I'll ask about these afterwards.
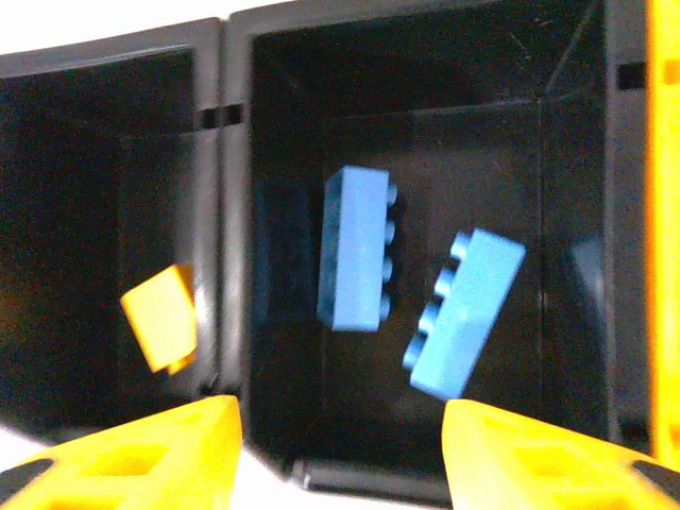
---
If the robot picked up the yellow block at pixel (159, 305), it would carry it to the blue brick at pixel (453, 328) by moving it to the right in the frame.
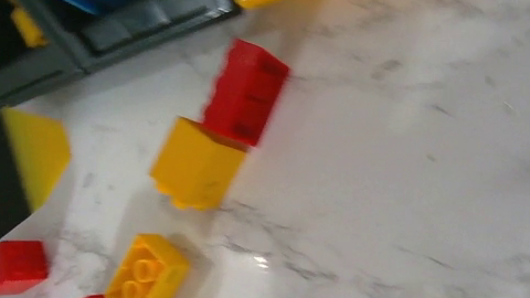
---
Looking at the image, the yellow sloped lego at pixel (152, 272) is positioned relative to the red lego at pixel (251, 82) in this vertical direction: down.
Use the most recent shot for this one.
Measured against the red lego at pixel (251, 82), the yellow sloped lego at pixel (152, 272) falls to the left in the image.
